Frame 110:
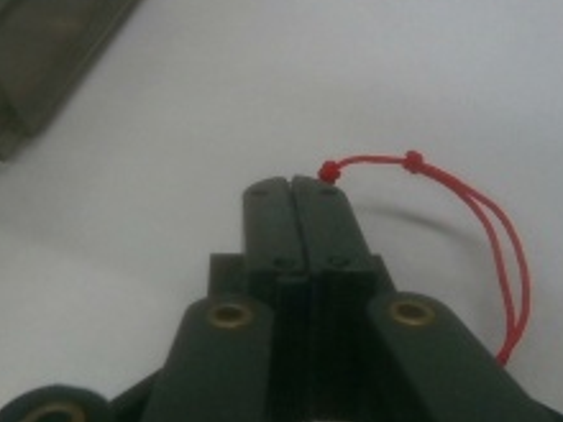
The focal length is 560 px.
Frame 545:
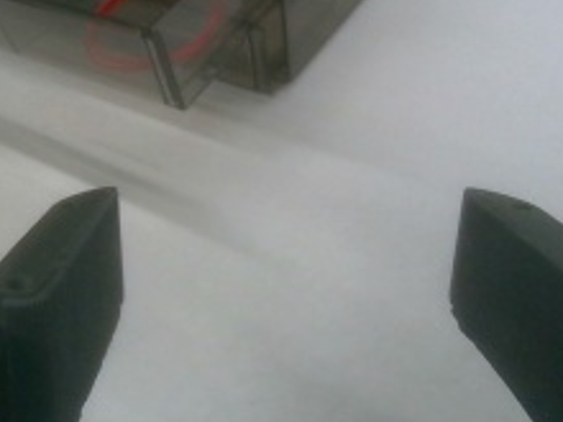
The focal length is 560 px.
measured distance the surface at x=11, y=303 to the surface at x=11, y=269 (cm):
0.8
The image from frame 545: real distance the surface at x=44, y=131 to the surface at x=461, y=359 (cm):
18.0
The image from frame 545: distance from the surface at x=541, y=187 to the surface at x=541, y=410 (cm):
12.4
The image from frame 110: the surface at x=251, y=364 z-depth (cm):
6.2
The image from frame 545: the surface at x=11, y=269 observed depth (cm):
7.0
